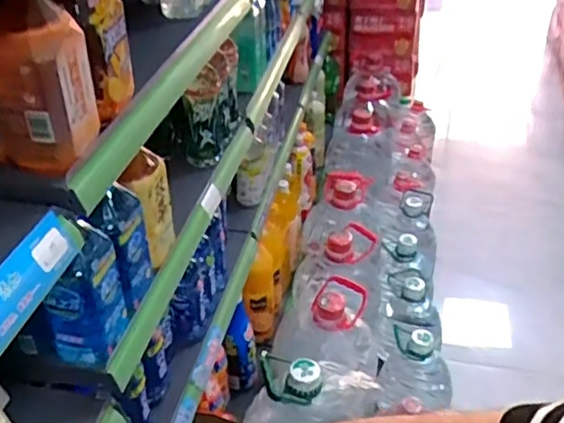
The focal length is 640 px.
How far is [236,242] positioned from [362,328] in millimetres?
325

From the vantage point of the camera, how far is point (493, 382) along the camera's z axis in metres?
1.666

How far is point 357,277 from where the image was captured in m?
1.714

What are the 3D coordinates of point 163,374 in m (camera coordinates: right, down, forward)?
(-0.202, 0.277, 1.080)

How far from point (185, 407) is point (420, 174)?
123.5cm

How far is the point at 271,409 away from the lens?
1.198m

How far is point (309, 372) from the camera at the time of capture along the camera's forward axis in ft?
3.889

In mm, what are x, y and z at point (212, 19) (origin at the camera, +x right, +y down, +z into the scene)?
(-112, -308, 1019)

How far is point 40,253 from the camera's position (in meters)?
0.580

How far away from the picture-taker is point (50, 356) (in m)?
0.784

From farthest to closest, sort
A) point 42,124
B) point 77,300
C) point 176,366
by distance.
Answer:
point 176,366
point 77,300
point 42,124

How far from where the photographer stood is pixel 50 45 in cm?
55.2

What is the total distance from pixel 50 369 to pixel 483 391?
1217mm

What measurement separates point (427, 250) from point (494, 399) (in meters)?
0.430

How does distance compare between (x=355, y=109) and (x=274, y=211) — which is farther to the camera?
(x=355, y=109)

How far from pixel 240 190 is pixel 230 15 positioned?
1.538ft

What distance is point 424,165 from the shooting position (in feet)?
6.912

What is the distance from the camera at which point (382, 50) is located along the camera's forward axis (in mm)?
2251

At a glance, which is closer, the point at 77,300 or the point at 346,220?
the point at 77,300

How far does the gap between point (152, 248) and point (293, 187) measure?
98.5 centimetres

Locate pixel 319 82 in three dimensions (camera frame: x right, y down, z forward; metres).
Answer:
(0.129, -0.442, 2.192)

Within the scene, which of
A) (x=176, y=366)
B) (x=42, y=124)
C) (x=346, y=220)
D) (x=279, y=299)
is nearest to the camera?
(x=42, y=124)

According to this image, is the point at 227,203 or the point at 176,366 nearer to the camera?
the point at 176,366
